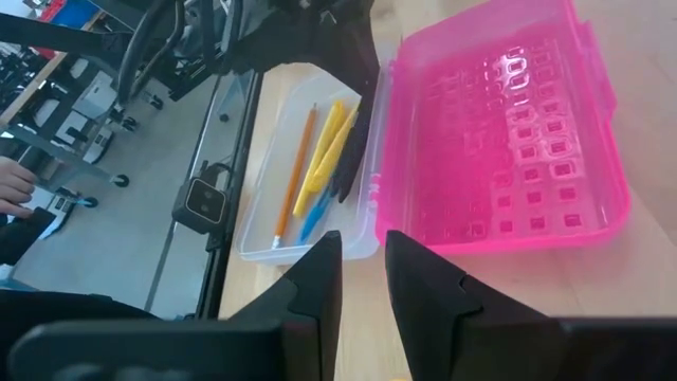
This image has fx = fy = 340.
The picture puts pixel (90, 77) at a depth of 350 centimeters.
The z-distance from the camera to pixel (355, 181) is 30 centimeters.
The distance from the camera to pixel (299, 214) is 32 centimeters.
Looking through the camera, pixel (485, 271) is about 20 centimeters away.
